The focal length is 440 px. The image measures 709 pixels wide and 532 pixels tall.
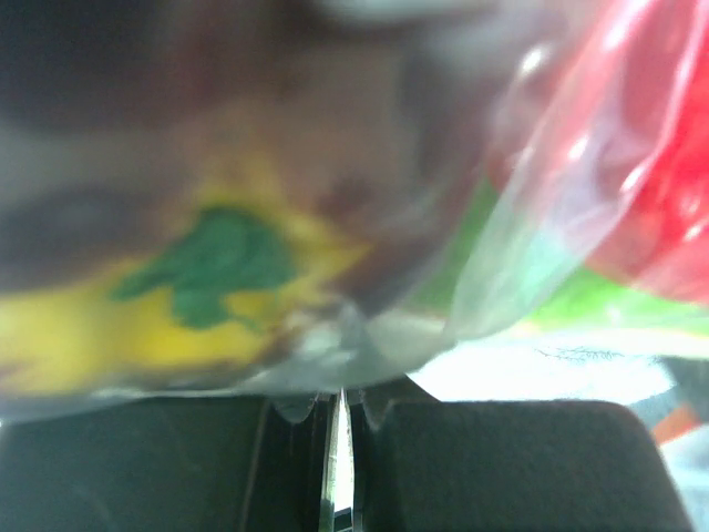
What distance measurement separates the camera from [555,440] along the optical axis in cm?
3.2

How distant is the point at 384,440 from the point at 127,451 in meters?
0.021

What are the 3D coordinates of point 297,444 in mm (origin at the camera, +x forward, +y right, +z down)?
(47, -5, 19)

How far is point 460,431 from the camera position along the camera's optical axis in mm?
32

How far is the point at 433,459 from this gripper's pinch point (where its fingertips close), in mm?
119

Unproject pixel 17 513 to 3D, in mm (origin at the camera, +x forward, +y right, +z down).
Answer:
(29, -22, 16)

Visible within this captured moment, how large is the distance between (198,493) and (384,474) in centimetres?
1.9

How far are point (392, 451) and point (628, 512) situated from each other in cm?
1.7

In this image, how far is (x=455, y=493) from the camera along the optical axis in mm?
30

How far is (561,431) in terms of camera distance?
3.2cm

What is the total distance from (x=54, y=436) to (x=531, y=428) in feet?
0.117

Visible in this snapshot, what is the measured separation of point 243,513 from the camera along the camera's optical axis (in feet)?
0.097

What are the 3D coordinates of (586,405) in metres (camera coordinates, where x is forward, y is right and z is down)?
(0.034, 0.019, 0.011)

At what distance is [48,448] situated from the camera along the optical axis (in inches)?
1.23

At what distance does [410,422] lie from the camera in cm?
3.3

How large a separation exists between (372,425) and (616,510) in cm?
2.0

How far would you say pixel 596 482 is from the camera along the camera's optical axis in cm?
3.0

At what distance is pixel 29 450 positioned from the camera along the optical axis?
0.031 m

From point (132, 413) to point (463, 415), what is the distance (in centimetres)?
2.5

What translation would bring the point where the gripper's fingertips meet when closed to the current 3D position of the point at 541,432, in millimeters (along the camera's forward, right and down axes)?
(-117, 16, -6)
